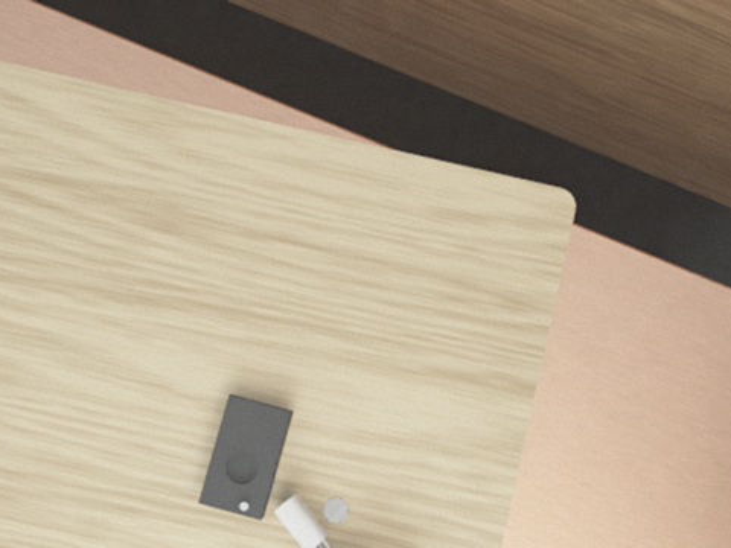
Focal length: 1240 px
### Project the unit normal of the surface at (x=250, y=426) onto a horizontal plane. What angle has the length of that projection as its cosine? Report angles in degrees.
90°

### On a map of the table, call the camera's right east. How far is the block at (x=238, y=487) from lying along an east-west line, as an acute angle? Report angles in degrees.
75°

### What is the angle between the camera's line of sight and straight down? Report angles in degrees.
5°

